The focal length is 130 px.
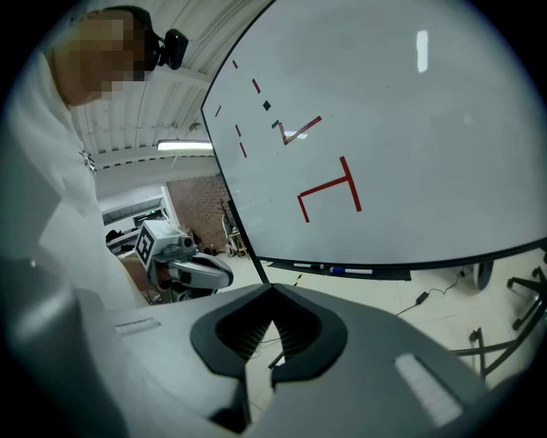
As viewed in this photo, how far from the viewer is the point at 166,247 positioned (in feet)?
0.60

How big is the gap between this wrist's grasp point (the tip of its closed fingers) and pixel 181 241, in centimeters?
20.1

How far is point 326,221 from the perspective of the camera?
0.32 metres

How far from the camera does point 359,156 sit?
0.708 feet

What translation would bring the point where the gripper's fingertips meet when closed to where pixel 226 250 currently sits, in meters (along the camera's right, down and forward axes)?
(-1.440, 0.919, 3.618)

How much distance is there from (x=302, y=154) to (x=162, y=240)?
34.5 centimetres

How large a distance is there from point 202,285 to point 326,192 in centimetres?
30.7

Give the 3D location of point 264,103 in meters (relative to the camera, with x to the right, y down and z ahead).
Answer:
(-0.030, -0.338, 0.308)

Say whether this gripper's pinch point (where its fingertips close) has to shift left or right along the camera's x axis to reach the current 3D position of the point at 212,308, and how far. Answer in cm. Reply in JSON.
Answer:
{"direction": "left", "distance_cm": 2.8}

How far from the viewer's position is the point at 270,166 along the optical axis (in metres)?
0.38

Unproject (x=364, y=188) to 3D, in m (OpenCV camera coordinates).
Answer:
(0.184, -0.061, 0.230)

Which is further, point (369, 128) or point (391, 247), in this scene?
point (391, 247)

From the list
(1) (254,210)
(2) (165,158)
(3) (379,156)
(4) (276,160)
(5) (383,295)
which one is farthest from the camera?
(2) (165,158)

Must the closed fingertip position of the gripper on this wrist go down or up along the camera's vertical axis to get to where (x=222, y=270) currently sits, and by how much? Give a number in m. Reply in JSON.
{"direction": "down", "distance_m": 0.032}

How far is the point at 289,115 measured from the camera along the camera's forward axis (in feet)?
0.91

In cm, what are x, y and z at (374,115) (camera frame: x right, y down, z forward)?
(18.5, -19.1, 16.4)

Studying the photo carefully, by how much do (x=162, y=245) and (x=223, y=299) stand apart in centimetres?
18.8

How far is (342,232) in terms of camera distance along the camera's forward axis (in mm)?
296

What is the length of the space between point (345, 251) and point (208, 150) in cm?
388.0

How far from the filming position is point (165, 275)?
0.17 metres

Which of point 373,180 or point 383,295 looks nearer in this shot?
point 373,180

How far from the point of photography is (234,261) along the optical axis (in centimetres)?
319.3

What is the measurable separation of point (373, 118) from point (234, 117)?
1.501ft

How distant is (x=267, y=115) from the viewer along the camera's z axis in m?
0.32

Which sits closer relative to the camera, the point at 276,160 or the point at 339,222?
the point at 339,222

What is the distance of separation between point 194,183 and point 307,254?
5429mm

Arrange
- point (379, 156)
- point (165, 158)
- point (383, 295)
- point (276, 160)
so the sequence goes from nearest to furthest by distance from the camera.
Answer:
point (379, 156) → point (276, 160) → point (383, 295) → point (165, 158)
